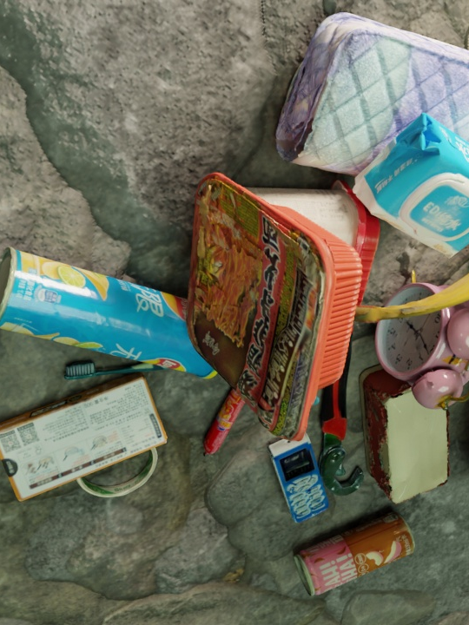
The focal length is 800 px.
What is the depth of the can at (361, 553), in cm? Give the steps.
Opposite edges: (301, 576), (409, 528)
Real size: about 15.1 cm
Apparent size = sqrt((409 - 301)^2 + (576 - 528)^2) = 118 px
Distance from the camera = focal length * real size / apparent size = 800 * 15.1 / 118 = 102.4 cm
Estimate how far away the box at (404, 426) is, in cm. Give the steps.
Opposite edges: (380, 367), (391, 500)
Real size: about 15.6 cm
Apparent size = sqrt((391 - 380)^2 + (500 - 367)^2) = 133 px
Distance from the camera = focal length * real size / apparent size = 800 * 15.6 / 133 = 93.8 cm
